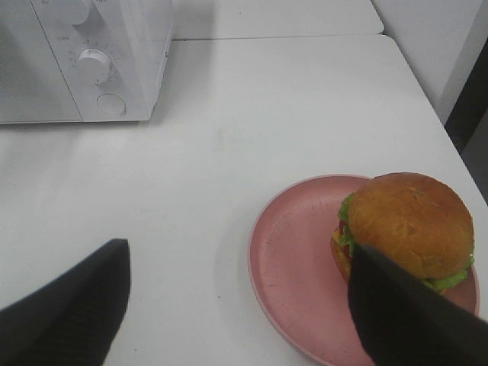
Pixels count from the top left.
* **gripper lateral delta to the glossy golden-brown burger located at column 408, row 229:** right 13.1 cm
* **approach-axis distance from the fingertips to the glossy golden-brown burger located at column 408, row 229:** 15.8 cm
